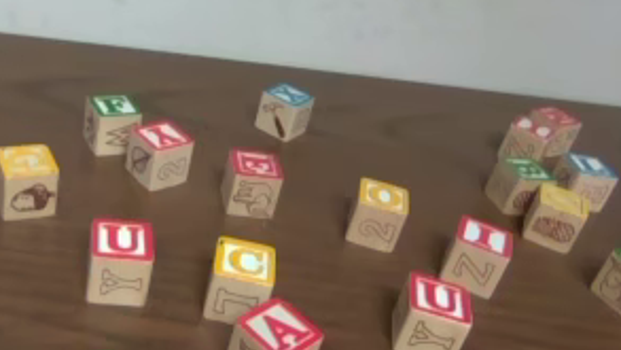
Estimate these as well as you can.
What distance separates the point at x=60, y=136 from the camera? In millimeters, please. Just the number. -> 447
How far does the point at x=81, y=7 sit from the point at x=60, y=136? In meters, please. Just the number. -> 0.178
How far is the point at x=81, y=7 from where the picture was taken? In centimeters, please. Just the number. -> 57.5
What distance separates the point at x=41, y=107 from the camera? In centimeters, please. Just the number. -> 47.3
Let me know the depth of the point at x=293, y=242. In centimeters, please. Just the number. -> 41.9
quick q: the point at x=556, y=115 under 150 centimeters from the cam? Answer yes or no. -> yes
